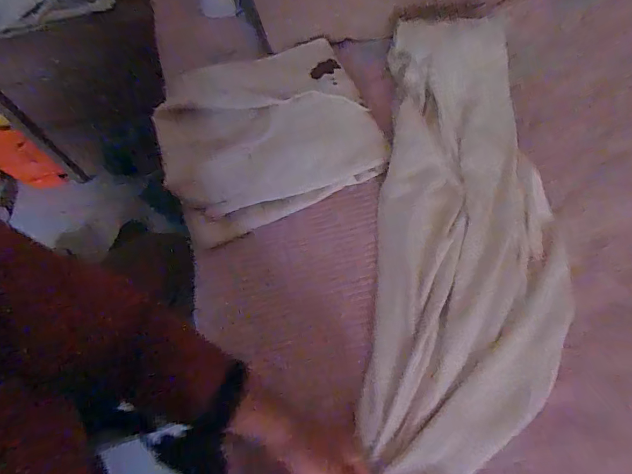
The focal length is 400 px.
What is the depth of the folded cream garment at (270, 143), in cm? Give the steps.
Edge pixels: (165, 183), (360, 96)
Actual span ≈ 34.7 cm
Apparent span = √((360 − 165)² + (183 − 96)²) = 214 px
Distance from the camera = focal length × actual span ÷ apparent span = 400 × 34.7 ÷ 214 = 64.9 cm
